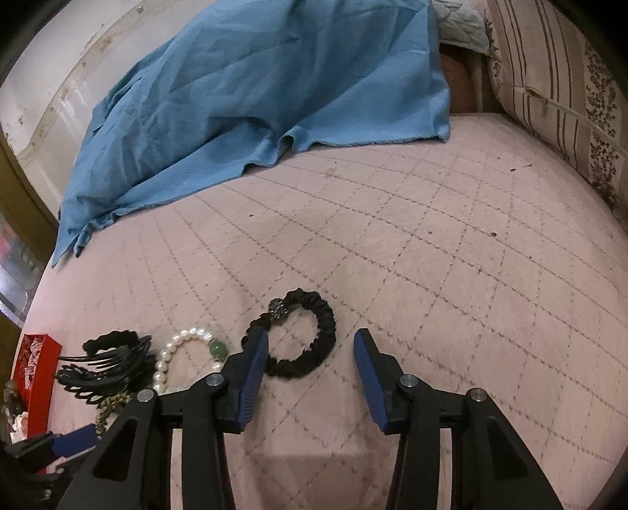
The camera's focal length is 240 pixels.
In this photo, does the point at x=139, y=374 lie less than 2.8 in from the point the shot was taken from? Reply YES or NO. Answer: NO
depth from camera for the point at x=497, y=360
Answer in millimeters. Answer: Roughly 93 mm.
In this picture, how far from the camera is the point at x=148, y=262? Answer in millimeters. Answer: Depth: 238 mm.
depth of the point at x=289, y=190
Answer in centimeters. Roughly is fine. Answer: Around 24 cm.
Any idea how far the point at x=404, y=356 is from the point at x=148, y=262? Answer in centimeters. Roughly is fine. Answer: Close to 28 cm.
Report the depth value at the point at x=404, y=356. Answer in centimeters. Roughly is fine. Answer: I'd estimate 11 cm.
